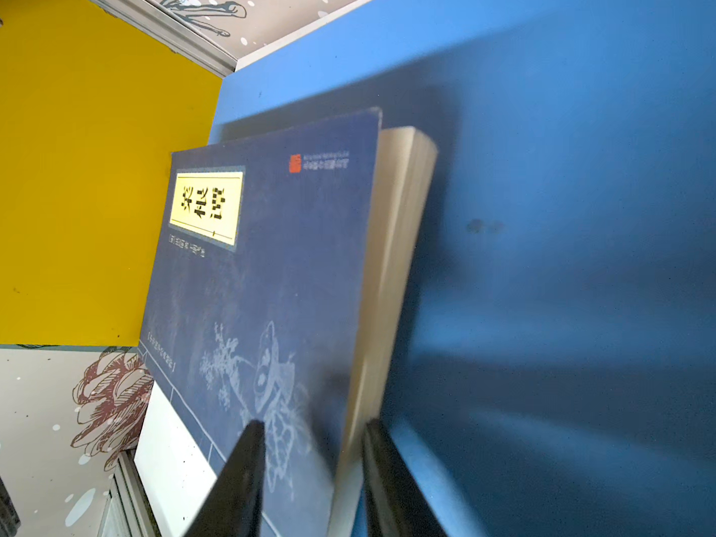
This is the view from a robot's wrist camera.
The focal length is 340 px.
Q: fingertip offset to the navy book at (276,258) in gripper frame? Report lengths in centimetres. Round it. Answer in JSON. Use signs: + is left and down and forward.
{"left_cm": 1, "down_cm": -3, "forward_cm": 4}

